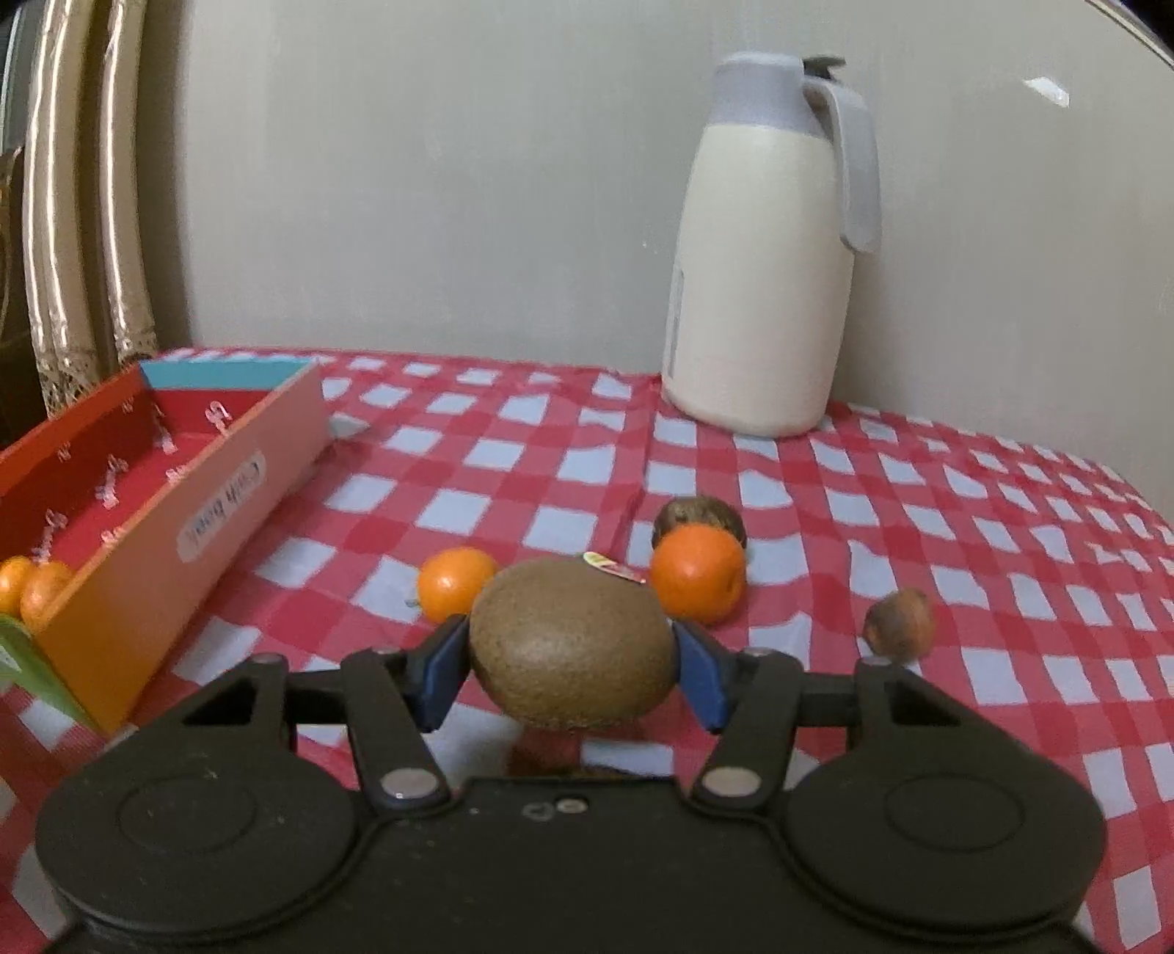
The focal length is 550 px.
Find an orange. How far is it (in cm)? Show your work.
Location: (698, 561)
Opposite edges: (651, 562), (745, 582)
Span in the image = sqrt((745 - 651)**2 + (582 - 562)**2) = 96 px
Actual span ~ 3.8 cm
Depth = focal length * actual span / span in the image = 550 * 3.8 / 96 = 21.8 cm
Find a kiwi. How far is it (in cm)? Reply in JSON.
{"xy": [572, 643], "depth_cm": 11.4}
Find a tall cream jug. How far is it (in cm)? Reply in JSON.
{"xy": [780, 213], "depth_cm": 28.3}
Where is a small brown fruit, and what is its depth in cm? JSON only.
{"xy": [899, 624], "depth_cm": 18.1}
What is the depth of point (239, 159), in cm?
44.5
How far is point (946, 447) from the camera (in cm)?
37.8
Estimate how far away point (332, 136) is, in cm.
42.4
